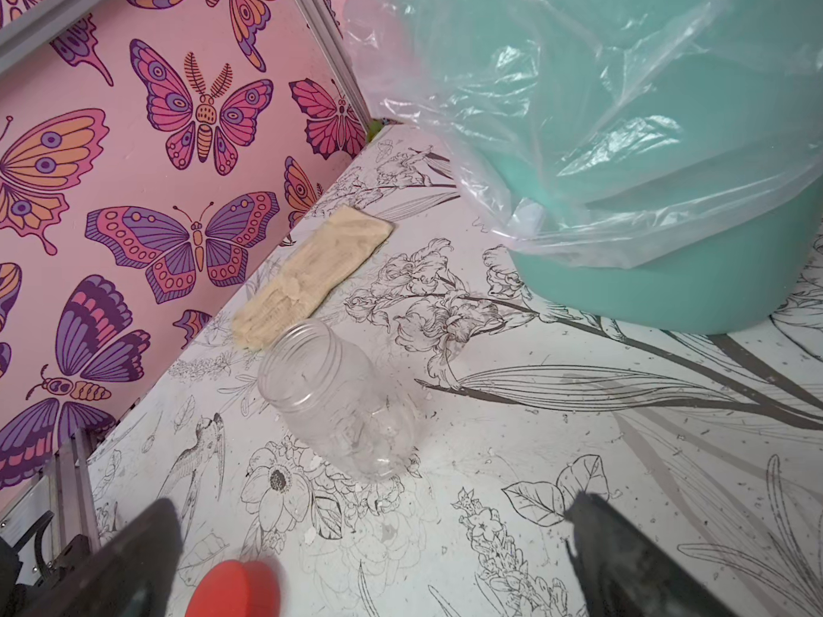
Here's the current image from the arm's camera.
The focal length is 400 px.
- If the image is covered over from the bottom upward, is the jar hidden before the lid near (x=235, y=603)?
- No
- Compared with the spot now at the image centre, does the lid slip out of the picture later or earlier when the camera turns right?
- Earlier
